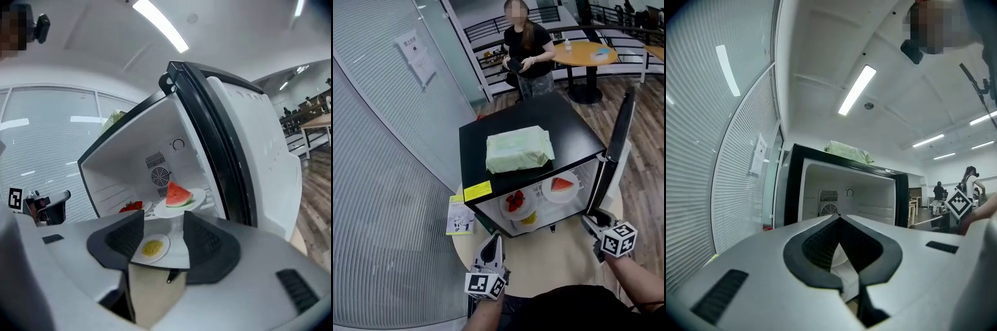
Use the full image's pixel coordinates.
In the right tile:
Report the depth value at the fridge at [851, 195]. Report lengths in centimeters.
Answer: About 49.1 cm.
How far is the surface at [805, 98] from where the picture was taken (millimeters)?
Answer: About 2546 mm.
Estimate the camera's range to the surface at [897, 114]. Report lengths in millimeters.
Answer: About 2775 mm.
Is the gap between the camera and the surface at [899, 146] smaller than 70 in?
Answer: No.
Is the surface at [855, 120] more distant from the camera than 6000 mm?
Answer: No.
